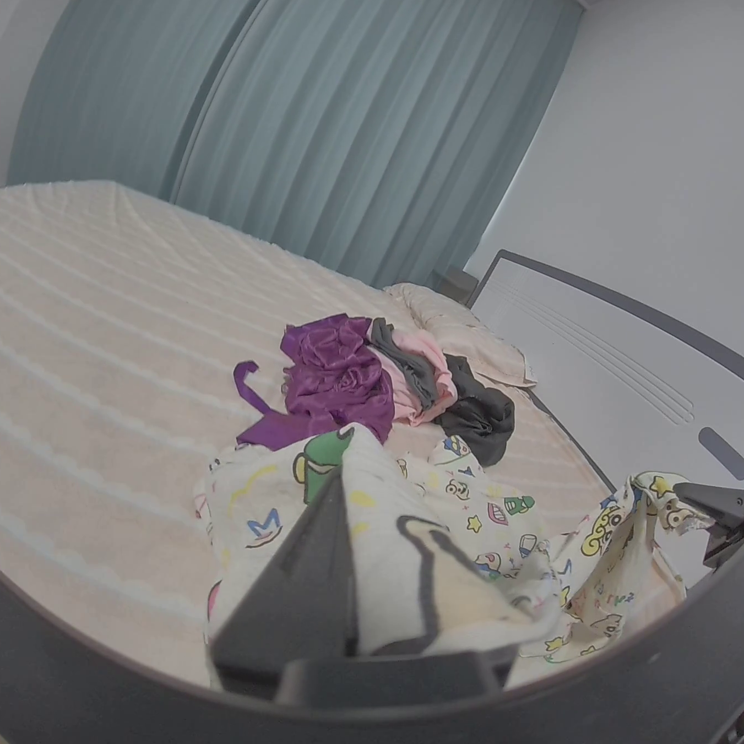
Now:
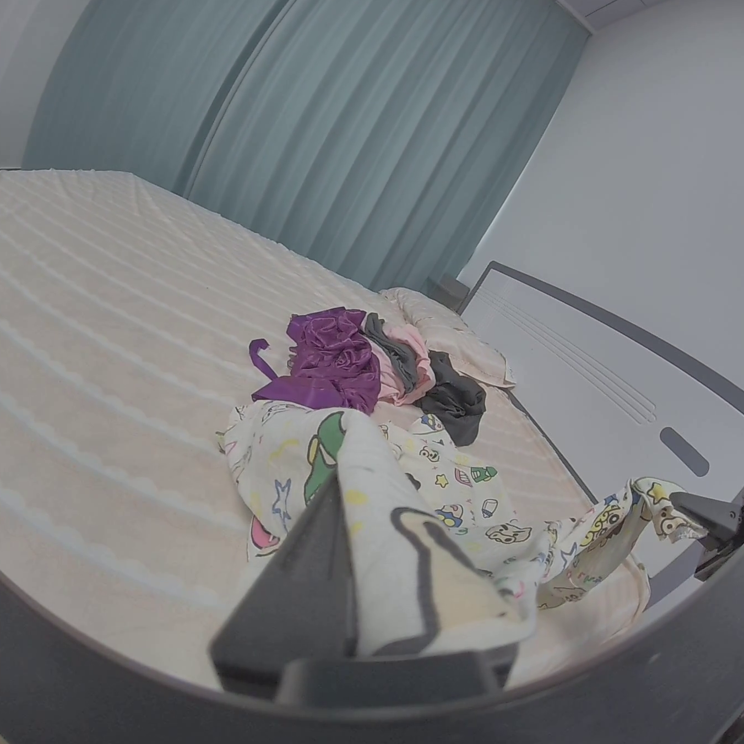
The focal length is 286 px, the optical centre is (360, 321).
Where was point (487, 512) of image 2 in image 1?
[524, 551]
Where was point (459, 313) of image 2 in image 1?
[468, 306]
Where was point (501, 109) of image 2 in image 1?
[499, 89]
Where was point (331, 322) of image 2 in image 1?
[332, 334]
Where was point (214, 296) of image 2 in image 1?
[194, 311]
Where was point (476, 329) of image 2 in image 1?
[489, 323]
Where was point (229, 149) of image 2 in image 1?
[214, 149]
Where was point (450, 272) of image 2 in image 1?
[456, 263]
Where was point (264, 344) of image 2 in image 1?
[252, 367]
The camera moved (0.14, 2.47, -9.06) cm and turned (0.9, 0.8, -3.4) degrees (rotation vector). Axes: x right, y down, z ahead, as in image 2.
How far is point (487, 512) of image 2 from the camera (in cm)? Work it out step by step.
In image 1: (524, 551)
Lens distortion: too large to triangulate
Depth ≈ 36.8 cm
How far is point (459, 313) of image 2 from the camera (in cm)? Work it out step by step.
In image 1: (468, 306)
Lens distortion: small
Without the rotation = (468, 306) rotated by (-0.9, -0.8, 3.4) degrees = (464, 317)
Shift in x = 464 − 459 = 5 px, too small to triangulate
Depth ≈ 156.5 cm
